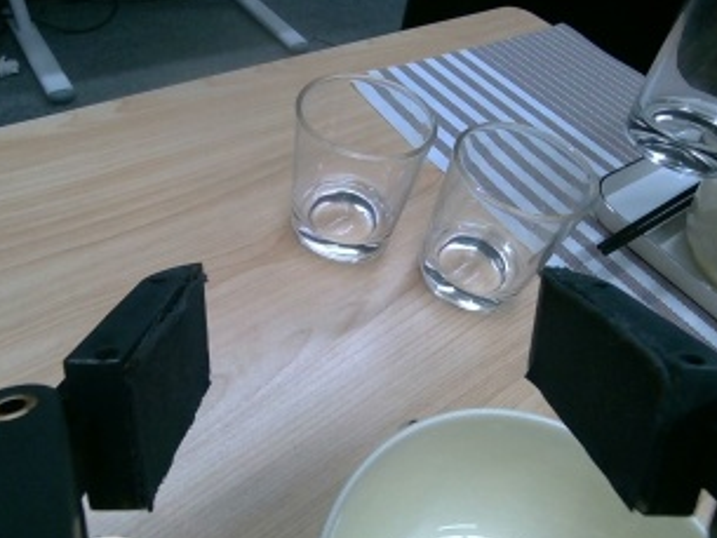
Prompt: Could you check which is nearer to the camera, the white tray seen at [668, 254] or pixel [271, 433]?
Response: pixel [271, 433]

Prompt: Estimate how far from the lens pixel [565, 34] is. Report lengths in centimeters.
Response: approximately 57.0 centimeters

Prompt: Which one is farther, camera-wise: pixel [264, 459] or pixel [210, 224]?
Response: pixel [210, 224]

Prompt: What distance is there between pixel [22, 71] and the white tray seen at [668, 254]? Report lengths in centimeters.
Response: approximately 159.4 centimeters

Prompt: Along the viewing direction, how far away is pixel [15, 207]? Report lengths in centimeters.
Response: approximately 28.5 centimeters

